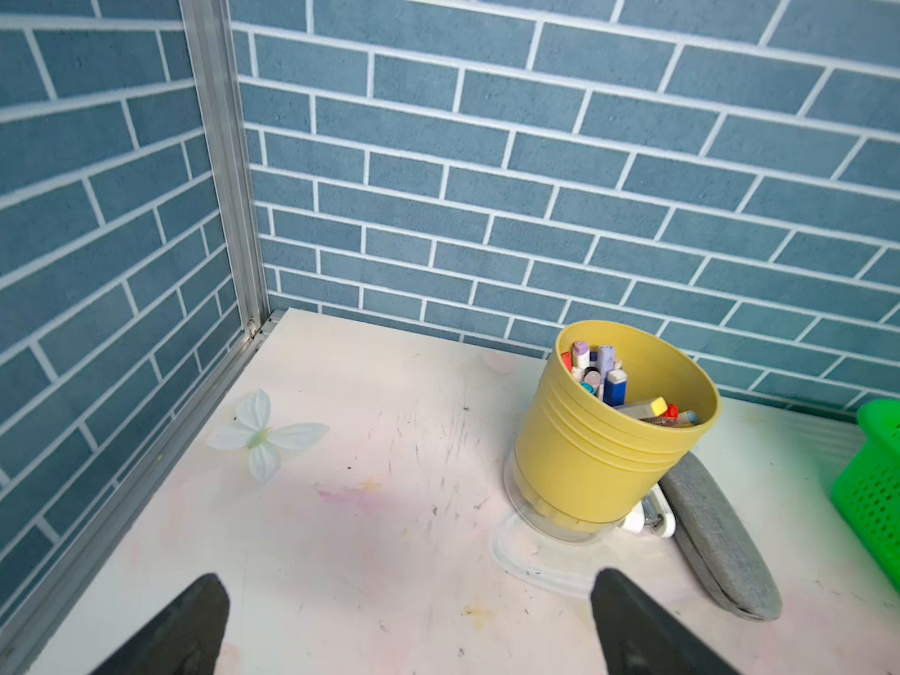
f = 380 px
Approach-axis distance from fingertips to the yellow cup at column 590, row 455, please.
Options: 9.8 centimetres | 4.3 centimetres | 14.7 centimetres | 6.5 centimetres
14.7 centimetres
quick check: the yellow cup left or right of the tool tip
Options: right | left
right
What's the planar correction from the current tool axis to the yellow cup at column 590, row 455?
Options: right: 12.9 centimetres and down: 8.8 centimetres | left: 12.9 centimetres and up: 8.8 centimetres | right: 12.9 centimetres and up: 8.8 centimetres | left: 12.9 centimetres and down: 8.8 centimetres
right: 12.9 centimetres and down: 8.8 centimetres
